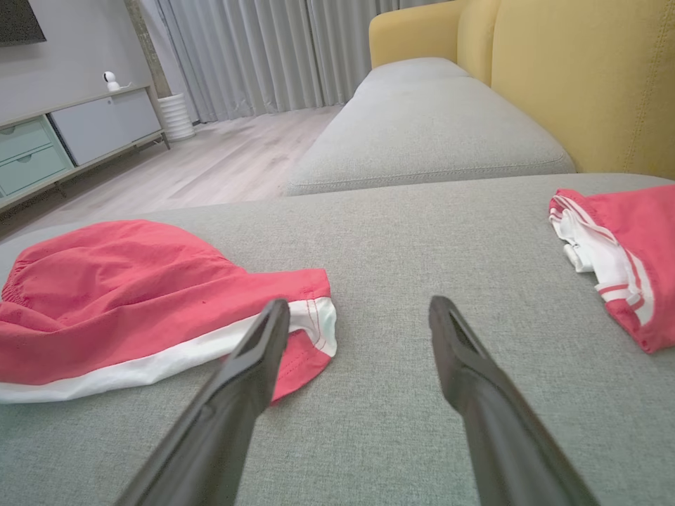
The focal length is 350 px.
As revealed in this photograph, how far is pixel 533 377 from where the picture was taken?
0.19 metres

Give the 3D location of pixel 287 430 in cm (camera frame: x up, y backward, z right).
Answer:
(-10.3, -19.3, -2.9)

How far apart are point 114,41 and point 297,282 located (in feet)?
11.50

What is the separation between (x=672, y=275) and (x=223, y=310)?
299 mm

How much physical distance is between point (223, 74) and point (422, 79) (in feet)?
9.39

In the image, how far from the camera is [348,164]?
681 mm

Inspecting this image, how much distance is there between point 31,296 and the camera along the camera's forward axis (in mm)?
300

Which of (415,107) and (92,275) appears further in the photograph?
(415,107)

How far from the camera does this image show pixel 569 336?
0.21 m

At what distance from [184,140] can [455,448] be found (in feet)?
11.77

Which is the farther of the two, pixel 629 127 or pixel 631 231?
pixel 629 127

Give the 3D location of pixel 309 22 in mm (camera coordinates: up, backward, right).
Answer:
(2119, -3334, -252)

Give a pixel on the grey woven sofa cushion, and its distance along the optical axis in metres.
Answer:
[396, 231], 0.344 metres

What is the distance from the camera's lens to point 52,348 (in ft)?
0.79

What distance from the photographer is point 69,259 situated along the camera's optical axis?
0.32 m

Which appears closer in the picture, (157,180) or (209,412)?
(209,412)

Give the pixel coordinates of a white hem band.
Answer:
[129, 371]

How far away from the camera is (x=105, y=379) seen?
0.24 m

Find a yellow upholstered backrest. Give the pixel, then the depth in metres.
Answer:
[643,85], 0.469 metres

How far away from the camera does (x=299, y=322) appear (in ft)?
0.74

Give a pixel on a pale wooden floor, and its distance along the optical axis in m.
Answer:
(219, 162), 2.326 m
